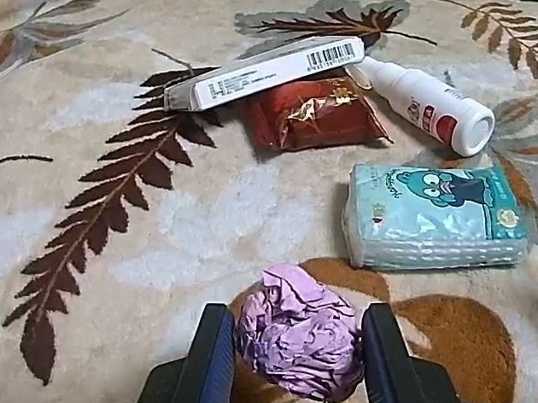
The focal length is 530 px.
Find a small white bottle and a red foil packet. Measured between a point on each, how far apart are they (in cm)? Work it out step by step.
Small white bottle: pixel (431, 107), depth ≈ 28.3 cm
Red foil packet: pixel (316, 119), depth ≈ 27.2 cm
Gap across the image ≈ 6.5 cm
Depth gap = 28.3 - 27.2 = 1.1 cm
Distance = √(gap across the image² + depth gap²) = √(6.5² + 1.1²) = 6.6 cm
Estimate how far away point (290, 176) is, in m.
0.267
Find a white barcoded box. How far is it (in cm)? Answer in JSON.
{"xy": [273, 77], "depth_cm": 28.3}
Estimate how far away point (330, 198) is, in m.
0.254
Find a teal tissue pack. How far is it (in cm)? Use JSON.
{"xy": [431, 218], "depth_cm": 21.3}
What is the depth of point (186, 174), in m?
0.261
